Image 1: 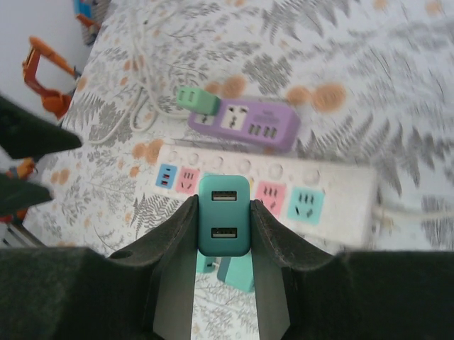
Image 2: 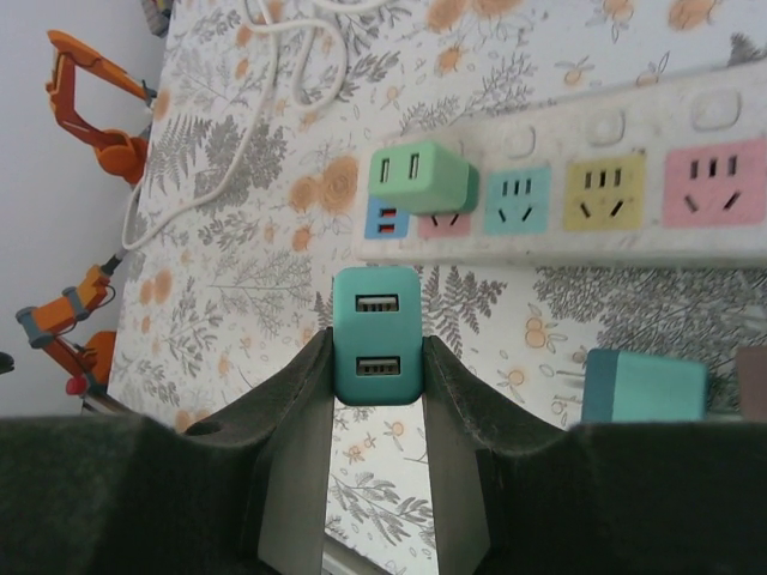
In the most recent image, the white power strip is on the right.
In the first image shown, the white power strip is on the right.
